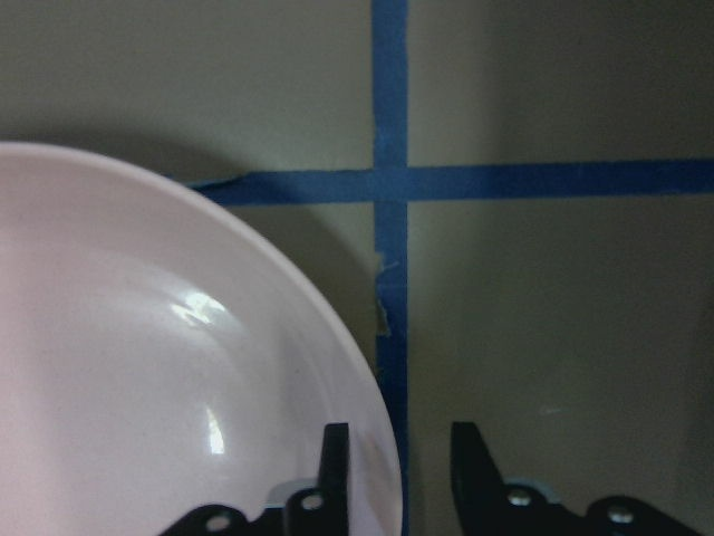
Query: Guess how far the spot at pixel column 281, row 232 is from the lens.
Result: 16.3 centimetres
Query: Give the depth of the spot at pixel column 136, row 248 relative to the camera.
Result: 15.6 centimetres
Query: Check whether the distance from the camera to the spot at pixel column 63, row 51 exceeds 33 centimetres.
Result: no
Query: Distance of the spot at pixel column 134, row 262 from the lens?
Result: 15.8 centimetres
